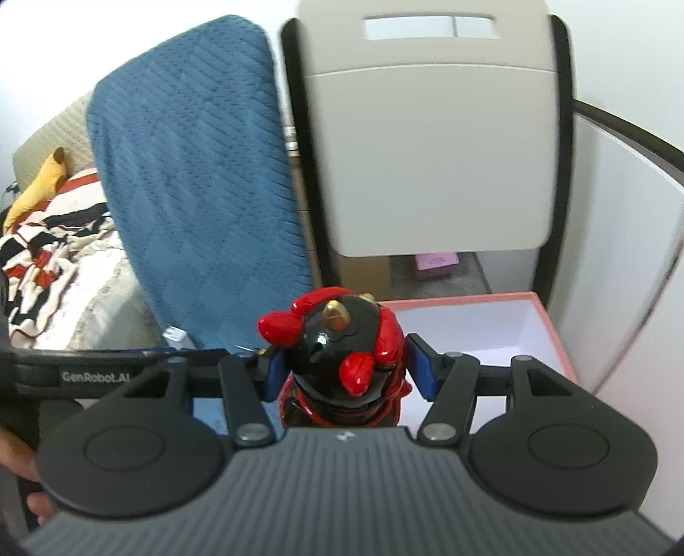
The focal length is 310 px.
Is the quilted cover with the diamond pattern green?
No, it's blue.
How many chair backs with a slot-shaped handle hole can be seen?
There is one chair back with a slot-shaped handle hole.
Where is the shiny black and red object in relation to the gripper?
It is held between the gripper's two jaws.
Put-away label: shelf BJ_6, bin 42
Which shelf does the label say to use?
Shelf BJ_6
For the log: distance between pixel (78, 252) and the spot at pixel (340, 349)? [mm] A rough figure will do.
roughly 863 mm
